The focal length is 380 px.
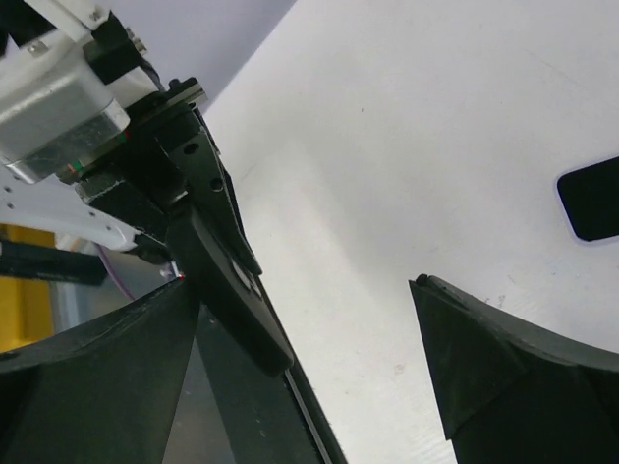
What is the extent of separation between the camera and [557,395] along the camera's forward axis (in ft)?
0.211

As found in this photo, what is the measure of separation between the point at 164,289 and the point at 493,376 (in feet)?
0.311

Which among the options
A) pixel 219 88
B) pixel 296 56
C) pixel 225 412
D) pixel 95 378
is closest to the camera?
pixel 95 378

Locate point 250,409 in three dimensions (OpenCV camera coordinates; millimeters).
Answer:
(-83, 247, 527)

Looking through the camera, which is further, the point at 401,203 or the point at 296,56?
the point at 296,56

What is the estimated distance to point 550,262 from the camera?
1.185 feet

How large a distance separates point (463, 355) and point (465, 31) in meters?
0.488

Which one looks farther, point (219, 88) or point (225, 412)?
point (219, 88)

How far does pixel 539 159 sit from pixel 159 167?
36.9 centimetres

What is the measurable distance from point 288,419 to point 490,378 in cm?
45.5

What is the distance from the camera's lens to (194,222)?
0.503ft

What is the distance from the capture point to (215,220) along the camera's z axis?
226 mm

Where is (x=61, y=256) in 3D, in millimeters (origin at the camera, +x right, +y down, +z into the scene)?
(-502, 49, 767)

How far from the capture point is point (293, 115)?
0.617m

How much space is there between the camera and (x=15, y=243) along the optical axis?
2.314 ft

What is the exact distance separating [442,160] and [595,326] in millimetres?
227

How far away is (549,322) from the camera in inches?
13.79

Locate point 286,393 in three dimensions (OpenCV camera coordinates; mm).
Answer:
(-30, 213, 499)

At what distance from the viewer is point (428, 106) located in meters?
0.478

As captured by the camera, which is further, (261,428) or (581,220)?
(261,428)

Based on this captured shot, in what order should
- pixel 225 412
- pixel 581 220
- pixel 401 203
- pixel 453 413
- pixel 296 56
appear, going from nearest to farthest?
pixel 453 413 < pixel 581 220 < pixel 401 203 < pixel 225 412 < pixel 296 56

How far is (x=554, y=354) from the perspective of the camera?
7.2 cm

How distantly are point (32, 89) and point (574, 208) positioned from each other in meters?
0.411
